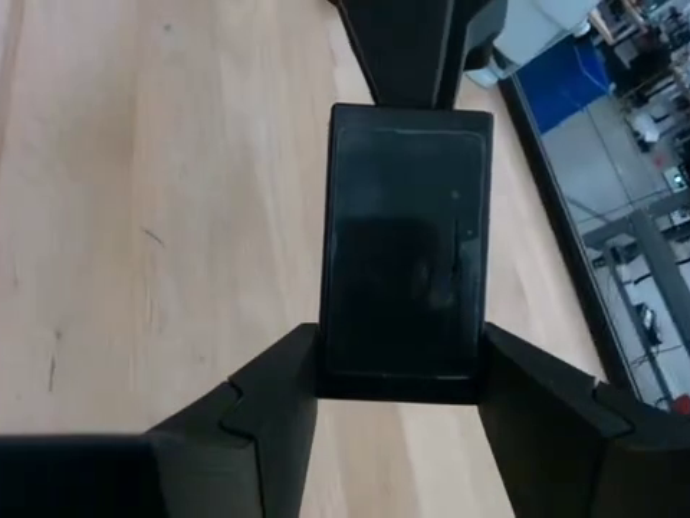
How far away does the wooden table near (102, 187) sit from the point where this was shot?
roughly 19.5 cm
Which of these two is further from the camera: the point at (345, 294), the blue bin near (575, 84)?
the blue bin near (575, 84)
please estimate depth for the point at (288, 256)
roughly 24.7 cm
Which has the larger distance to the camera, the flat black block near (406, 245) or the point at (598, 161)?
the point at (598, 161)
Which is at a greater distance from the camera, the point at (390, 241) or the point at (646, 158)?
the point at (646, 158)
Distance to the point at (689, 153) exceeds distance to the point at (58, 325) by how much?
roughly 443.7 cm
Please compute the straight-line distance between the point at (58, 325) and the flat black block near (406, 245).
roughly 13.3 cm
